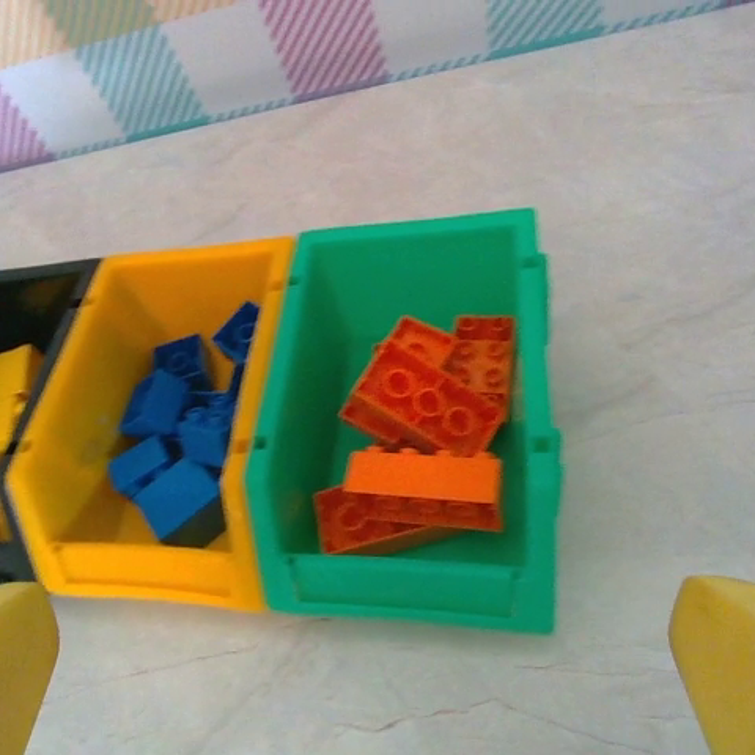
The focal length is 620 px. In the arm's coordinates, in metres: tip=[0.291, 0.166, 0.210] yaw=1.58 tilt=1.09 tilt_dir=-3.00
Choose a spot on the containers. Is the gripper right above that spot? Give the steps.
Containers: at (398, 595)
Where the gripper would land: (484, 737)
Offset right in the image ≈ -0.024 m
Offset up in the image ≈ 0.046 m
Image right, in the arm's axes = (cos(yaw), sin(yaw)) = (cos(1.58), sin(1.58)) = (-0.009, 1.000)
Image up, in the arm's axes = (-sin(yaw), cos(yaw)) = (-1.000, -0.009)
Move = offset right × image right + offset up × image up = -0.024 × (-0.009, 1.000) + 0.046 × (-1.000, -0.009) = (-0.046, -0.024) m
New position = tip + move = (0.291, 0.166) + (-0.046, -0.024) = (0.245, 0.142) m
Distance to move = √((-0.046)² + (-0.024)²) = 0.052 m
Lined up (within 0.02 m)? 0.052 ≥ 0.02, so no
